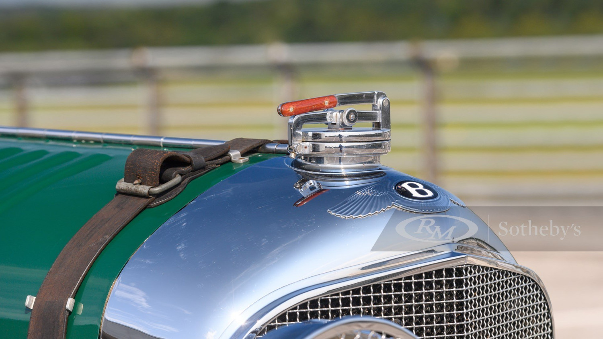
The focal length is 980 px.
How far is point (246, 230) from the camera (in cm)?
106.6
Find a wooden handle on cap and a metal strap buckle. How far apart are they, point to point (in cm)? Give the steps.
Wooden handle on cap: pixel (307, 105), depth ≈ 114.2 cm
Metal strap buckle: pixel (145, 188), depth ≈ 113.5 cm
Gap across the image ≈ 21.0 cm
Depth gap = 114.2 − 113.5 = 0.7 cm
Distance = √(gap across the image² + depth gap²) = √(21.0² + 0.7²) = 21.0 cm
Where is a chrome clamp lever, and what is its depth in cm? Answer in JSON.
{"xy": [338, 132], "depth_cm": 111.2}
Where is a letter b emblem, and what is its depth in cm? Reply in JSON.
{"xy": [415, 190], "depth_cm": 112.9}
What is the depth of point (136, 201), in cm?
113.2
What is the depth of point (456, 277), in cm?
108.6
